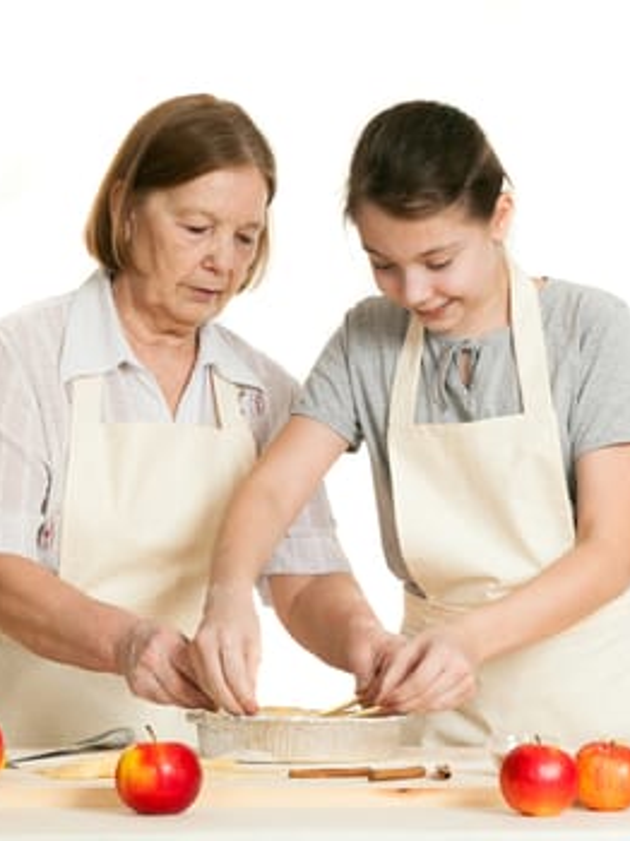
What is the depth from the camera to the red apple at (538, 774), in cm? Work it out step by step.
Edge pixels: (498, 777), (578, 777)
True size across the view ≈ 7.2 cm
Apparent size = 578 - 498 = 80 px
Focal length ≈ 2100 px
Depth = focal length · true size / apparent size = 2100 · 7.2 / 80 = 189.0 cm
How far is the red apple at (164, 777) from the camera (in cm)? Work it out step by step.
Edge pixels: (113, 772), (203, 772)
True size across the view ≈ 8.1 cm
Apparent size = 203 - 113 = 90 px
Depth = focal length · true size / apparent size = 2100 · 8.1 / 90 = 189.0 cm
